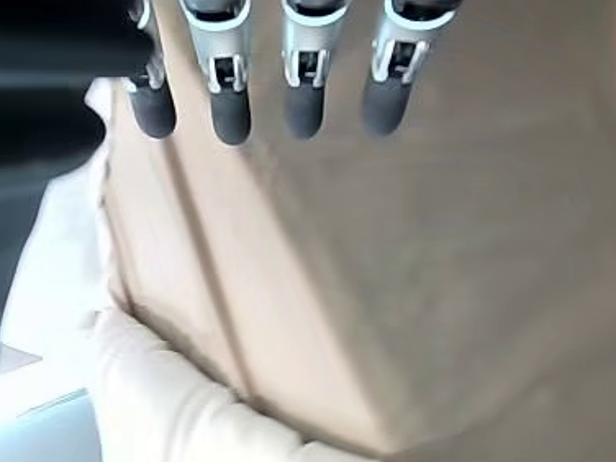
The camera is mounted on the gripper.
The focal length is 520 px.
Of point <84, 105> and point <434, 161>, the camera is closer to point <84, 105>.
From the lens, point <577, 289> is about 34.0 centimetres away.
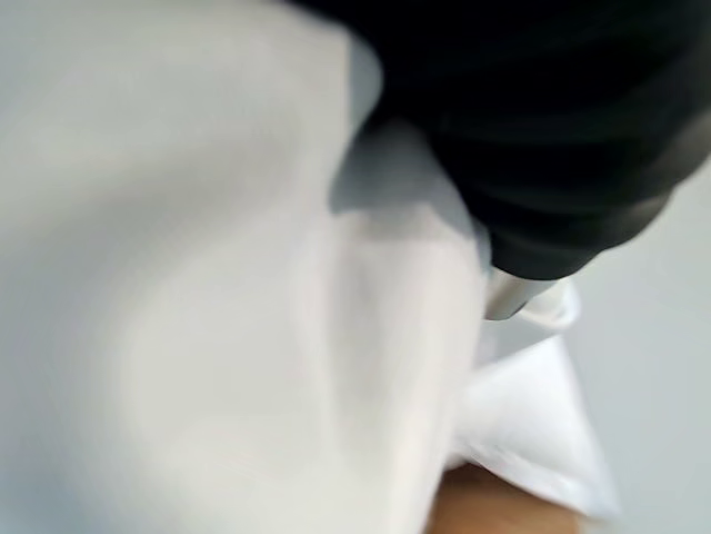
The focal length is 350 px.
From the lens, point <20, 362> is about 5.5 centimetres away.
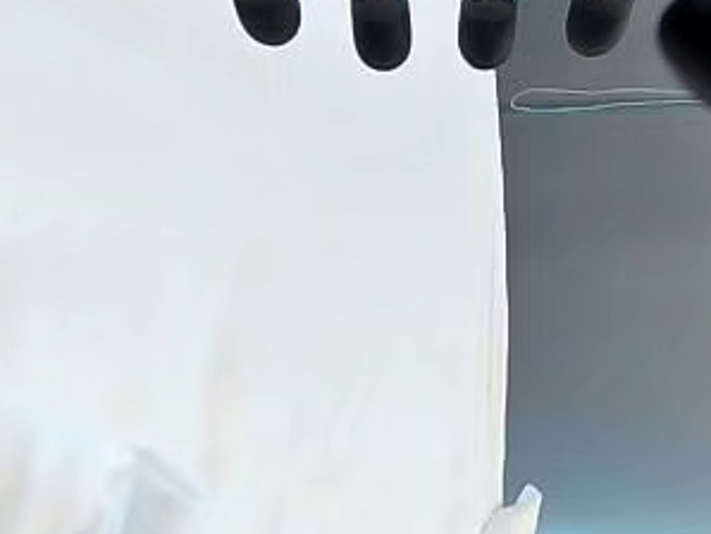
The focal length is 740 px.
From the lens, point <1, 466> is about 17.1 centimetres away.
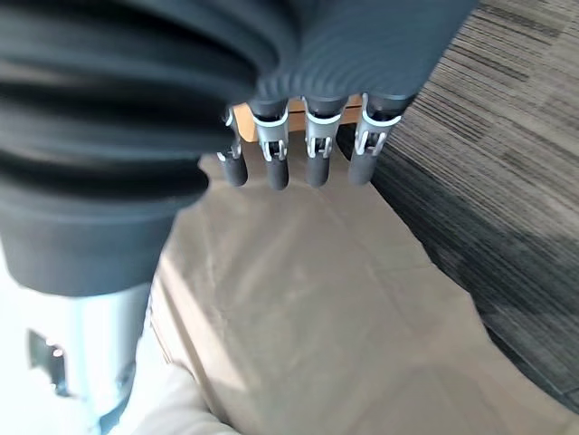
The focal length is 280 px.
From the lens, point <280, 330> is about 37.7 centimetres away.
